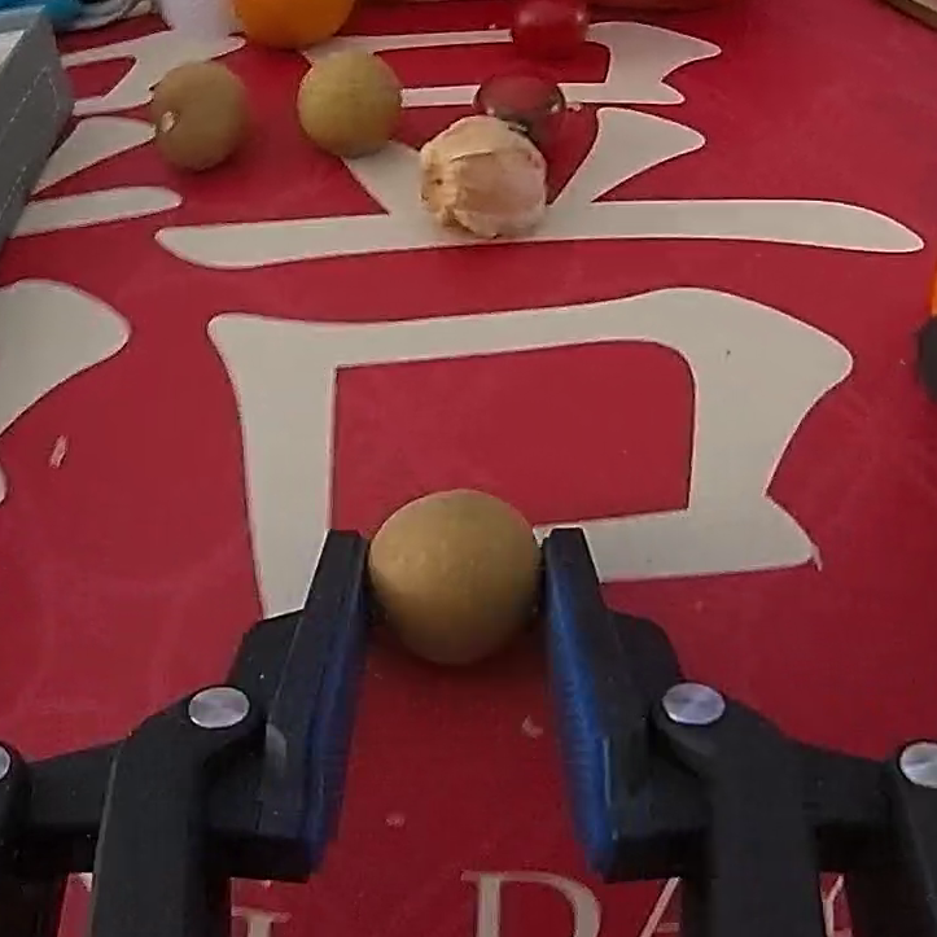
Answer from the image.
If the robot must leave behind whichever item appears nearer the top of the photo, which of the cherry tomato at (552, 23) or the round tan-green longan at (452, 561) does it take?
The round tan-green longan
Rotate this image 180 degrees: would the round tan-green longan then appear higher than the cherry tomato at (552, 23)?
Yes
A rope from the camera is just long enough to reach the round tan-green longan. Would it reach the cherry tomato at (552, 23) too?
No
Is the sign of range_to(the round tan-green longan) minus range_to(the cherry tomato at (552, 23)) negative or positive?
Negative
